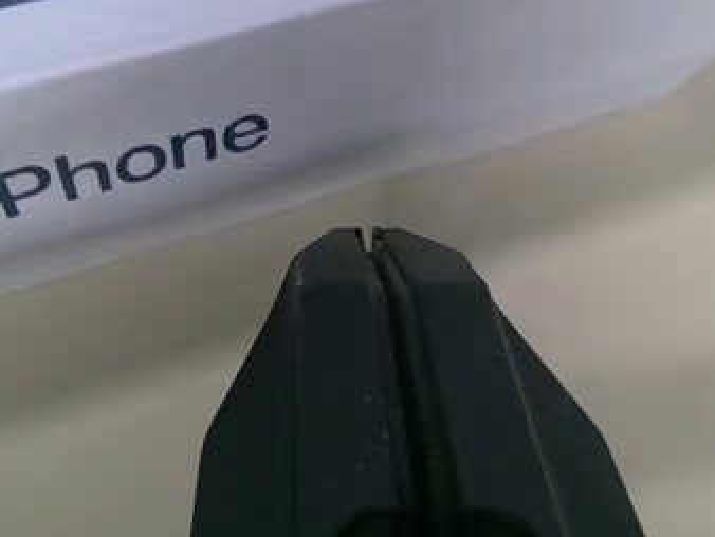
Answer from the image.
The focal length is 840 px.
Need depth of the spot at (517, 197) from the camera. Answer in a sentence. Relative to the camera, the spot at (517, 197) sits at a depth of 12.4 cm.
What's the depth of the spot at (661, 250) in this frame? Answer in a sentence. The distance between the lens and the spot at (661, 250) is 12.8 cm.
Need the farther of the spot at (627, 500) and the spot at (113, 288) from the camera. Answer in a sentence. Between the spot at (627, 500) and the spot at (113, 288), the one lying at greater depth is the spot at (113, 288).
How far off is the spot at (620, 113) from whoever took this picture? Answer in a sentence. The spot at (620, 113) has a depth from the camera of 13.4 cm.
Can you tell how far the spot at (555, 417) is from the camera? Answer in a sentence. From the viewpoint of this photo, the spot at (555, 417) is 6.8 cm away.
